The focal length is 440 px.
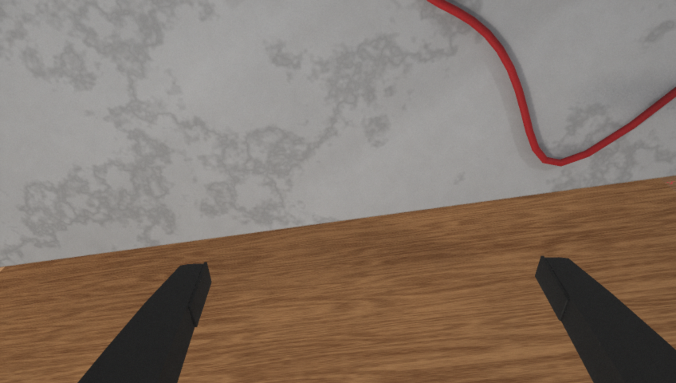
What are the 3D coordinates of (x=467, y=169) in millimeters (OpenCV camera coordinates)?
(80, -14, 270)

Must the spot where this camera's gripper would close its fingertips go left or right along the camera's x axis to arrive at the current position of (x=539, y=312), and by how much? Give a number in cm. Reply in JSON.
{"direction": "right", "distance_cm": 26.1}

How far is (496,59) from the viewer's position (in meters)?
0.23

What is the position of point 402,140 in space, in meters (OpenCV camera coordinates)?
(0.038, -0.031, 0.260)

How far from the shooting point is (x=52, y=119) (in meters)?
0.26

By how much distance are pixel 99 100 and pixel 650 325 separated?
2.104 ft

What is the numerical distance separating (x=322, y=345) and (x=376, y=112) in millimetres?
442

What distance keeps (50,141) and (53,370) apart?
0.55m

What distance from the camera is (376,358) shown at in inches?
22.62

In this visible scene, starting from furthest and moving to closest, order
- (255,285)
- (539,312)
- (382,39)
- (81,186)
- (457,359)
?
(255,285) > (539,312) > (457,359) > (81,186) > (382,39)

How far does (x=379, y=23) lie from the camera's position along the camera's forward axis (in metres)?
0.23

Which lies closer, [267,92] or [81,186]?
[267,92]

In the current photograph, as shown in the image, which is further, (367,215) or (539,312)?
(539,312)

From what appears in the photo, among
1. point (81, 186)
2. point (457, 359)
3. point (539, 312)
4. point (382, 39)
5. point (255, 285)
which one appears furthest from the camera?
point (255, 285)

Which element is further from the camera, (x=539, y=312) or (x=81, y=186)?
(x=539, y=312)

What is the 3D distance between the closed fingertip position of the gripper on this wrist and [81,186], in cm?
23.1

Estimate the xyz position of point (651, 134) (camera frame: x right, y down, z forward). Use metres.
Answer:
(0.184, -0.033, 0.256)

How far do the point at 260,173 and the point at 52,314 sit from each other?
27.67 inches

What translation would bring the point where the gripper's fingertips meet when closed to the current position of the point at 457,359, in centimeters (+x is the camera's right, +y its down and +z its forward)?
(14.1, 18.8, 42.0)

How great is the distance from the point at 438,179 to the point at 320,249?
532 millimetres

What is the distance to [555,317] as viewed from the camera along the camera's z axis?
1.899 ft

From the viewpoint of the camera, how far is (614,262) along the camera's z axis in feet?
2.10

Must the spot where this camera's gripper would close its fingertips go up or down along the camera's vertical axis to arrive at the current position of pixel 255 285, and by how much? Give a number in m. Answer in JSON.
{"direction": "down", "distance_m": 0.134}

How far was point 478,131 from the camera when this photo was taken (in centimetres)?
25.7

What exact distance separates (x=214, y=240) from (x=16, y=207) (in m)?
0.58

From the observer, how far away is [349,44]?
231 millimetres

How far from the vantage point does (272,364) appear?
596 millimetres
